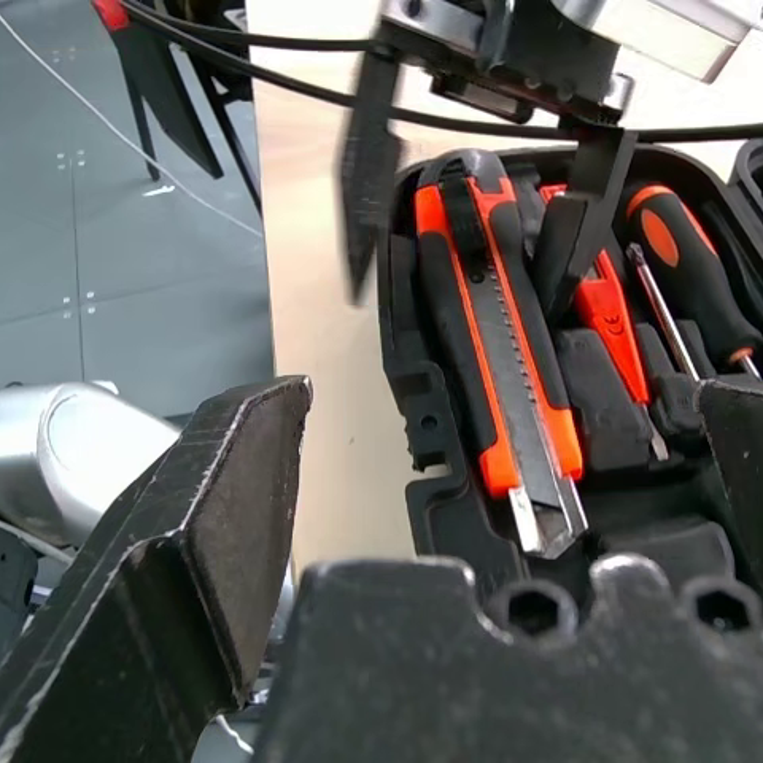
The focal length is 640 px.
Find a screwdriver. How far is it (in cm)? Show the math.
Pixel: (684, 261)
Edge pixels: (667, 301), (723, 268)
Apparent size = √((723 - 667)² + (301 - 268)²) = 65 px
True size ≈ 2.3 cm
Depth = focal length × true size / apparent size = 640 × 2.3 / 65 = 22.6 cm
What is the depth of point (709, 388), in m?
0.099
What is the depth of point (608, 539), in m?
0.175
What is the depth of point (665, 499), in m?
0.189
